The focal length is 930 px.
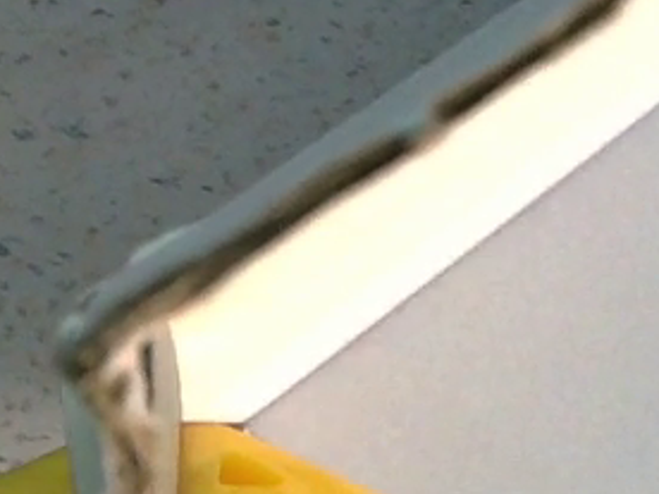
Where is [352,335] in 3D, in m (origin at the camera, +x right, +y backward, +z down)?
(0.004, -0.207, 0.018)

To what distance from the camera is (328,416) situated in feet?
0.690

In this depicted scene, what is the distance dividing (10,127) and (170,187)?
39 millimetres

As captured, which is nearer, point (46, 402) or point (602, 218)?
point (46, 402)

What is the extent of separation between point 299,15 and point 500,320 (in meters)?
0.082

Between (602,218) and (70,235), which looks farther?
(602,218)

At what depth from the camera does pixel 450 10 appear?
22.4 centimetres

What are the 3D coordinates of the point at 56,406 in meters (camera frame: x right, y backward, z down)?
(-0.059, -0.198, 0.035)

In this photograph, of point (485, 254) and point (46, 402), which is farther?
point (485, 254)

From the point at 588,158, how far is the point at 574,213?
1.3 centimetres

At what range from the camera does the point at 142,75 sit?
0.208 meters

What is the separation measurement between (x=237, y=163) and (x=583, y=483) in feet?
0.332

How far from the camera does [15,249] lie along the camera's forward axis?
0.199 meters

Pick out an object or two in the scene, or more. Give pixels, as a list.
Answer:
- box lid (540, 94)

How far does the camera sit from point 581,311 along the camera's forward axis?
22.1 cm

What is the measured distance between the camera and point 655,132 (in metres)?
0.228

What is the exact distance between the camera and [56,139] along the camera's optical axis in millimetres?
203

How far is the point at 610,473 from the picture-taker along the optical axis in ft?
0.721
